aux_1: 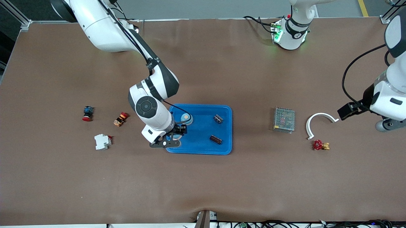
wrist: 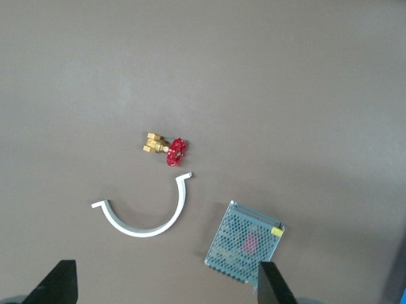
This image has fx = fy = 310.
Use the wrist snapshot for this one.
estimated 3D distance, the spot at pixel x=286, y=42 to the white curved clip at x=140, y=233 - 0.429 m.
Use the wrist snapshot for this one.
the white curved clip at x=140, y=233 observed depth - 0.566 m.
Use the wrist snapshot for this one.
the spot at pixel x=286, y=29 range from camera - 0.541 m.
